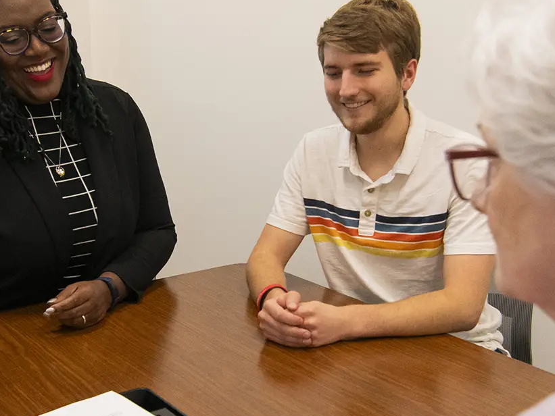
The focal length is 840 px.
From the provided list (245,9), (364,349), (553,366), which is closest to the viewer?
(364,349)

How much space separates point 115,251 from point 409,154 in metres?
0.72

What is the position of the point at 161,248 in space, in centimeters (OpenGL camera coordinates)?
(-28, -10, -201)

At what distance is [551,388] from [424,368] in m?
0.21

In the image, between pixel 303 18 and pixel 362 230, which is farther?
pixel 303 18

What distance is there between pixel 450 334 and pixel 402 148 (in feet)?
1.42

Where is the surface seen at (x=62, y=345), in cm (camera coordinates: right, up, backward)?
(-41, -26, -159)

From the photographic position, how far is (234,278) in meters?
2.00

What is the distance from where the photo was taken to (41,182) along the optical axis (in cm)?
184

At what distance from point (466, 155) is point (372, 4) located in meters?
1.02

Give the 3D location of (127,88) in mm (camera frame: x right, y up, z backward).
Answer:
(-625, 499, -3473)

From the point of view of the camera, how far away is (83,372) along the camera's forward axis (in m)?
1.47

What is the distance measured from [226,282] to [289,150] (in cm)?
106

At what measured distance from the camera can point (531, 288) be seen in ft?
2.93

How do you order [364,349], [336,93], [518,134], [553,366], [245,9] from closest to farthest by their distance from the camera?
[518,134] < [364,349] < [336,93] < [553,366] < [245,9]

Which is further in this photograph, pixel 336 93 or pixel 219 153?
pixel 219 153

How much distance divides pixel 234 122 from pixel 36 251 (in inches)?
55.7

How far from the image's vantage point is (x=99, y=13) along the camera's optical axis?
3.42m

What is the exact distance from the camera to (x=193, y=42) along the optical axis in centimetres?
318

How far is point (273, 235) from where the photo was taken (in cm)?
199

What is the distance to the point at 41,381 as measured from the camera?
1.44m

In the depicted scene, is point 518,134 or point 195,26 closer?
point 518,134

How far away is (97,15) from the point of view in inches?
135
